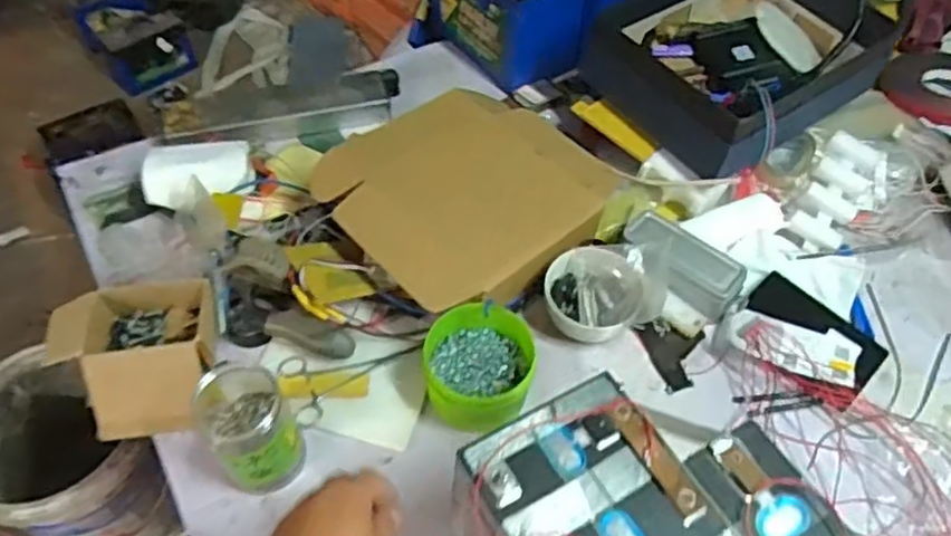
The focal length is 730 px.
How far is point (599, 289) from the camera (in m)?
0.851
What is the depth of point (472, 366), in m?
0.762
